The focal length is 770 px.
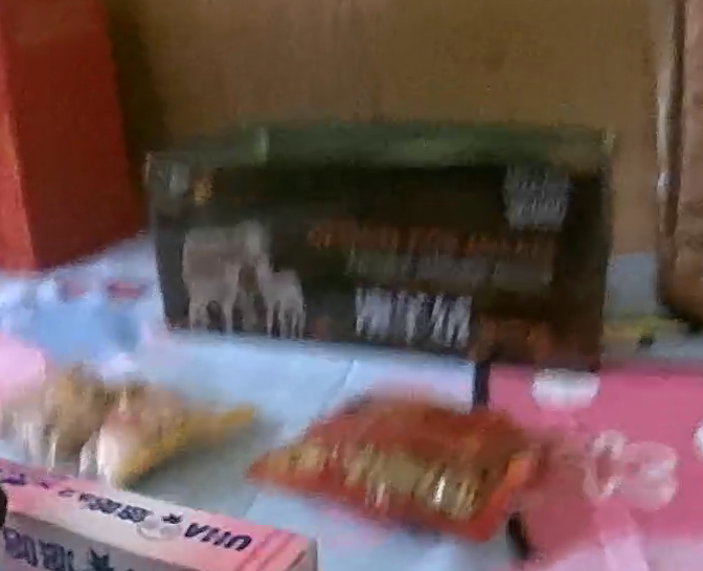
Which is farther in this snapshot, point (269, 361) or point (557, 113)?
point (557, 113)

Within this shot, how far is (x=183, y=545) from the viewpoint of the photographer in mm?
132

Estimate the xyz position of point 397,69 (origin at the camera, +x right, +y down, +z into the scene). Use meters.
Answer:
(0.032, -0.139, 0.488)

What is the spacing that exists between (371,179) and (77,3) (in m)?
0.30

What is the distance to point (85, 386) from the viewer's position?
264 mm

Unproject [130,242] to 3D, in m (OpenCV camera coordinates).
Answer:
(-0.150, -0.032, 0.520)

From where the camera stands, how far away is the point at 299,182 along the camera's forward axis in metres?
0.32

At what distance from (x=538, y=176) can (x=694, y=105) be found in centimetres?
21.5

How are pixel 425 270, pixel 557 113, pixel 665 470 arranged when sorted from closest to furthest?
pixel 665 470
pixel 425 270
pixel 557 113

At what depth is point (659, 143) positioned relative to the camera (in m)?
0.45

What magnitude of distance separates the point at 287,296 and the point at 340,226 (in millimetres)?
41

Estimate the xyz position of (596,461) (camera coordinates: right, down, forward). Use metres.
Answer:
(0.080, 0.054, 0.237)

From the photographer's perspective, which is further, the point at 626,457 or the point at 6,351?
the point at 6,351

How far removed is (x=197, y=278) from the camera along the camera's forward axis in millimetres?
347

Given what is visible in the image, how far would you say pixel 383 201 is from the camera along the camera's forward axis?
304 millimetres

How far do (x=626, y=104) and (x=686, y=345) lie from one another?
0.630 feet

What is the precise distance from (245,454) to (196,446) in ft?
0.06

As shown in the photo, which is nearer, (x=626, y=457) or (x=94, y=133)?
(x=626, y=457)

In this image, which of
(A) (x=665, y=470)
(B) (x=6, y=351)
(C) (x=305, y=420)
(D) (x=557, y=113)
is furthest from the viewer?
(D) (x=557, y=113)

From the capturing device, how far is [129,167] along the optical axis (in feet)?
1.78

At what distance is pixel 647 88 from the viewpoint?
44.3 centimetres

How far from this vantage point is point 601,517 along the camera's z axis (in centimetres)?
21.0

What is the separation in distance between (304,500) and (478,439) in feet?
0.18
